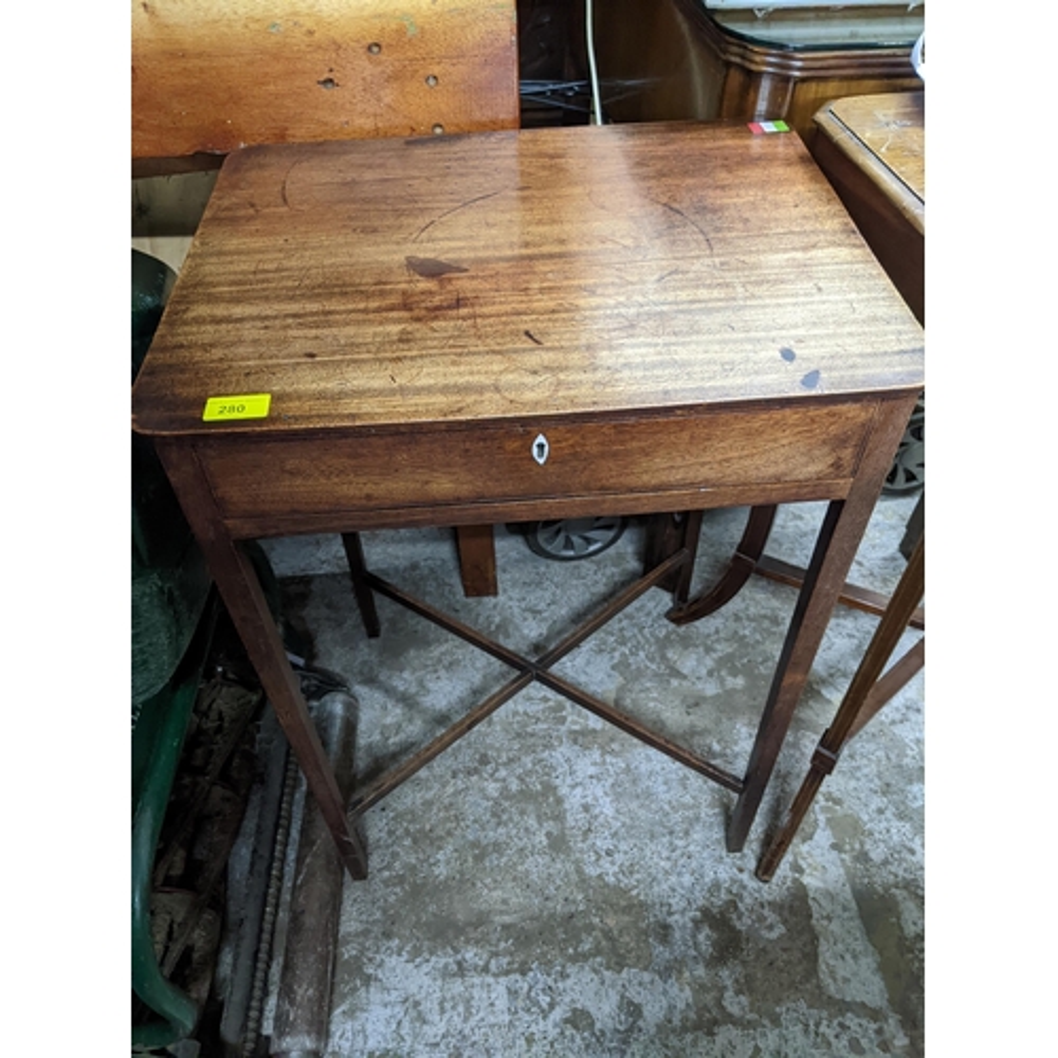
Quick question, how long is the table apron? Measure in m.
Roughly 0.430 meters

Tell me the distance from the camera to the table apron. Measure in m.
Roughly 0.749 meters

